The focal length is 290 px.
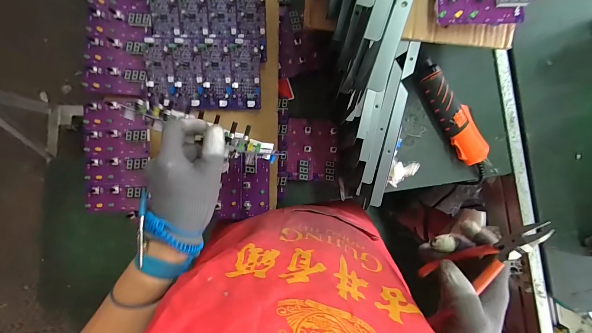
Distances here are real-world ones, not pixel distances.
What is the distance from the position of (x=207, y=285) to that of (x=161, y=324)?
0.154ft

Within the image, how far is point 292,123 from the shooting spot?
539mm

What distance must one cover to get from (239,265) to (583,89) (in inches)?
26.85

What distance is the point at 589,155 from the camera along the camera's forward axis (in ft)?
1.80

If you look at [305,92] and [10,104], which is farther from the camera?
[10,104]

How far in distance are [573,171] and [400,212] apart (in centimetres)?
65.9

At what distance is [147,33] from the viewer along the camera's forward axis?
496 millimetres

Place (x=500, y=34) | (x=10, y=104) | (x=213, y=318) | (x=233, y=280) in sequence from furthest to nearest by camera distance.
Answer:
(x=10, y=104) → (x=500, y=34) → (x=233, y=280) → (x=213, y=318)

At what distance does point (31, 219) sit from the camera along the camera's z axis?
48.99 inches

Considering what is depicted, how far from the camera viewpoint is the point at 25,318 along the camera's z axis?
4.473 feet

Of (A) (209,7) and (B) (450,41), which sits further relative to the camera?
(A) (209,7)

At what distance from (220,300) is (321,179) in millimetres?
324

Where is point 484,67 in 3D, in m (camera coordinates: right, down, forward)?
(0.361, -0.189, 0.562)

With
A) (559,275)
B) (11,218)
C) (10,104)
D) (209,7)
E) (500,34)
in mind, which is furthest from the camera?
(11,218)

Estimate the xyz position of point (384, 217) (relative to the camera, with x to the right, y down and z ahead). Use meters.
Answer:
(0.372, 0.215, 1.241)

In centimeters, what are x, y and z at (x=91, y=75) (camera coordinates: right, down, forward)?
(-34.7, -15.4, 49.8)

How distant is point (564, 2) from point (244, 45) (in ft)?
1.88

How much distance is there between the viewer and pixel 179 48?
0.47 meters

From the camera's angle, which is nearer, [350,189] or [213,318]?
[213,318]

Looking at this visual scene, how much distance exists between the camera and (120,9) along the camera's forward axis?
19.33 inches

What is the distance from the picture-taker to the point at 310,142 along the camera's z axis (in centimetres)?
53.7

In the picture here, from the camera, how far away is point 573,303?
0.53 m

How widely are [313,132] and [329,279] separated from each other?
312 mm
